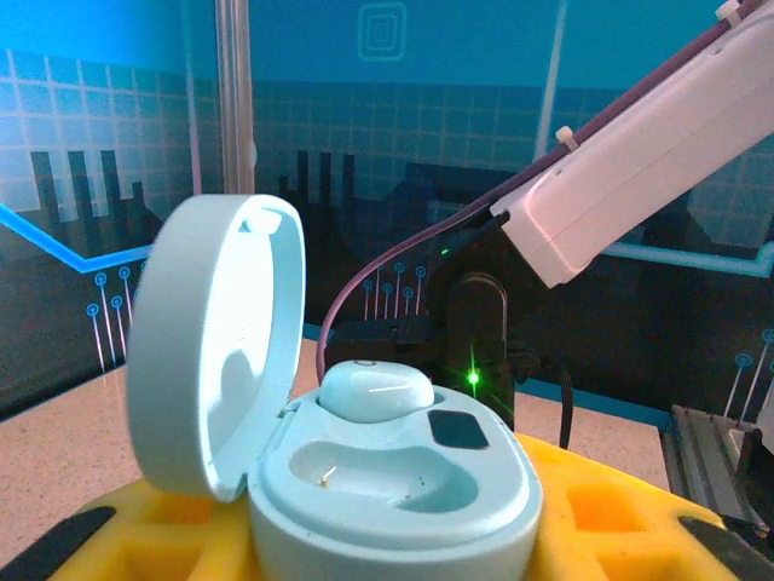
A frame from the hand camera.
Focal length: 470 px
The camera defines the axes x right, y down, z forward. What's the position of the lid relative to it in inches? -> (-0.8, 0.7, 2.0)
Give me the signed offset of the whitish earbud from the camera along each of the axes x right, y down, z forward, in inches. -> (-0.1, 0.7, 3.1)
